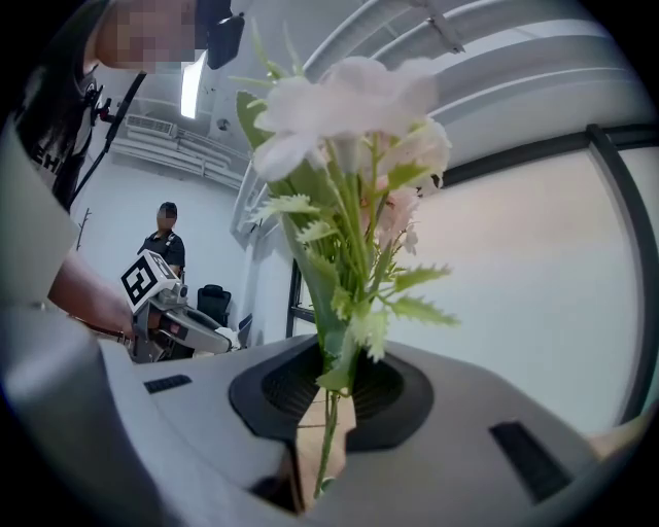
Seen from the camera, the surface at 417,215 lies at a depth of 88cm.
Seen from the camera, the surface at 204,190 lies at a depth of 210cm.
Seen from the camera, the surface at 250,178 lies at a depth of 119cm.
